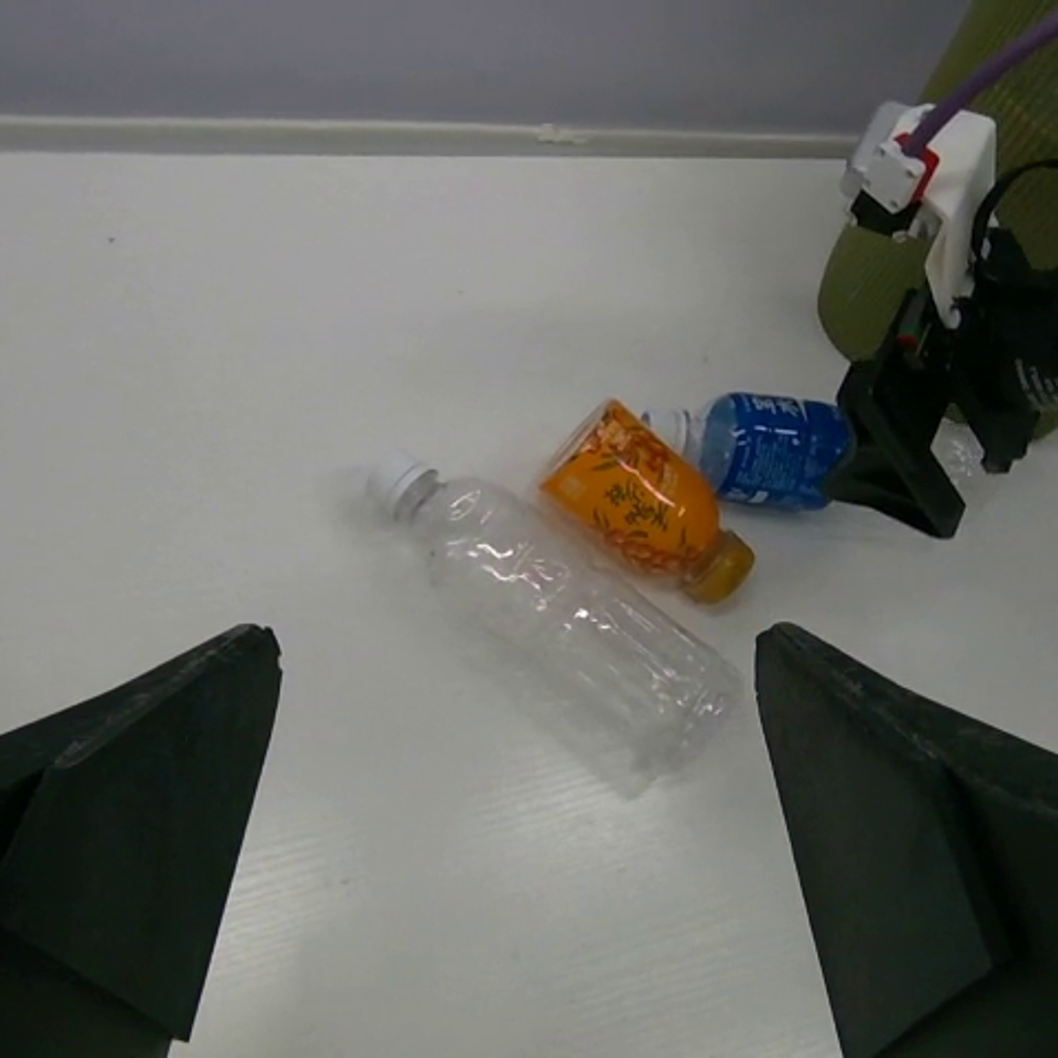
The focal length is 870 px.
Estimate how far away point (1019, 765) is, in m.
0.08
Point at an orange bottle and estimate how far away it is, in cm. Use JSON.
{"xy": [616, 479], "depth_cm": 43.7}
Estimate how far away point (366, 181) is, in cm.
58.0
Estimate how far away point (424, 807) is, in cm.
40.1
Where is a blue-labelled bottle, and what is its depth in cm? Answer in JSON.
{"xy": [761, 450], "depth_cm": 48.0}
